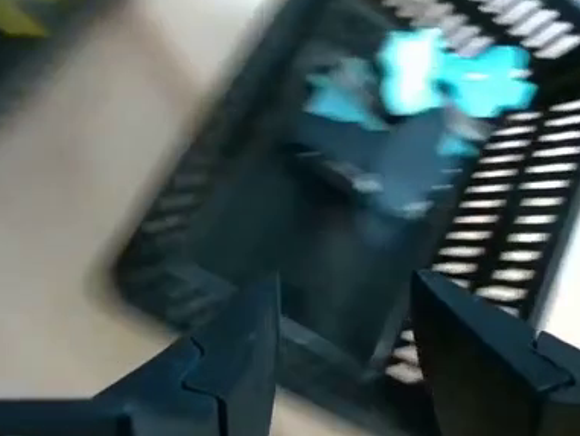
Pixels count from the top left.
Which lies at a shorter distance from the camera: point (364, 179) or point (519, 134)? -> I'd say point (364, 179).
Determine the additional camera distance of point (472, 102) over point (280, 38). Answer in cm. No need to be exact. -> 3 cm, approximately.
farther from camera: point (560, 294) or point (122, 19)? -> That's point (560, 294).
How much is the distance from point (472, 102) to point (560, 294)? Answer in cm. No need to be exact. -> About 11 cm.
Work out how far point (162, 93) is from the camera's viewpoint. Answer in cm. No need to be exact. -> It's 17 cm away.
